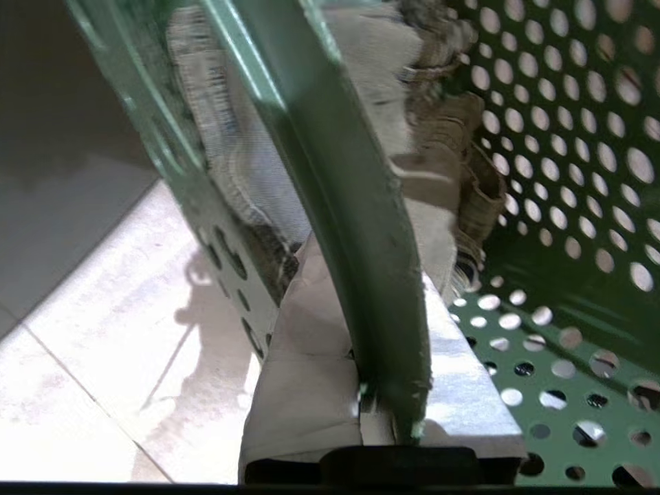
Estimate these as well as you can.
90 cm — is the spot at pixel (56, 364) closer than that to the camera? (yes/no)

yes

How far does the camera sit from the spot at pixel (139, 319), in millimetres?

approx. 692 mm

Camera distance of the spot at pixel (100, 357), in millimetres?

approx. 670 mm

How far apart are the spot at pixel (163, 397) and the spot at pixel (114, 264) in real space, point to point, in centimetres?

approx. 22.4 cm

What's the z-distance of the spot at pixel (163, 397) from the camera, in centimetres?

approx. 67.5 cm

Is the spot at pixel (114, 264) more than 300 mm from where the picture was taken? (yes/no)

yes

